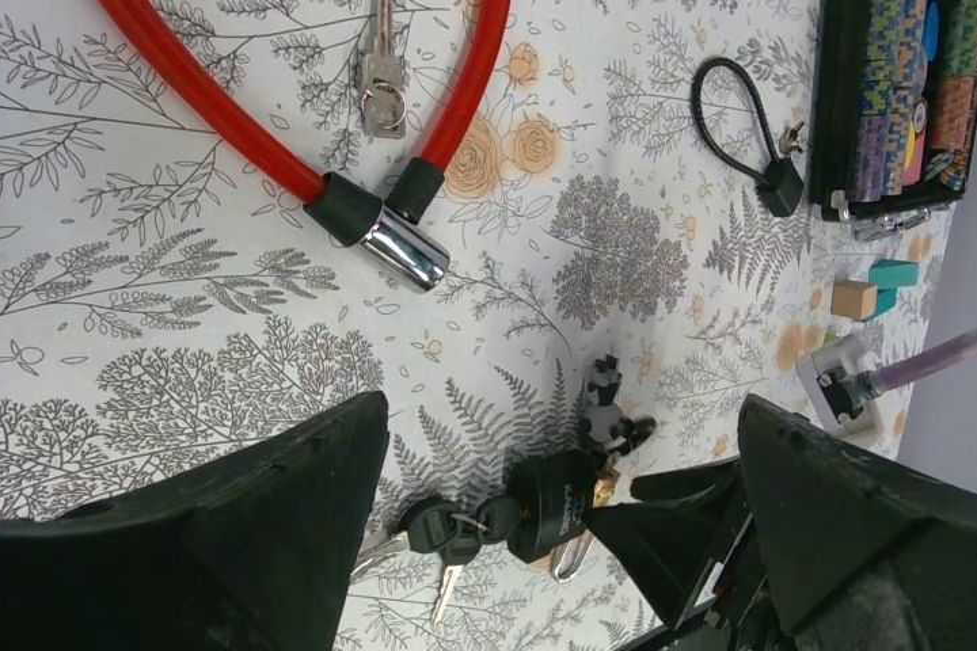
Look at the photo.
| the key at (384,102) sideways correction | left: 7 centimetres |
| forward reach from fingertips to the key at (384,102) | 15 centimetres |
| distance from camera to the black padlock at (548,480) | 33 centimetres |
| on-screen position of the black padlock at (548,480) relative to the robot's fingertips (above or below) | below |
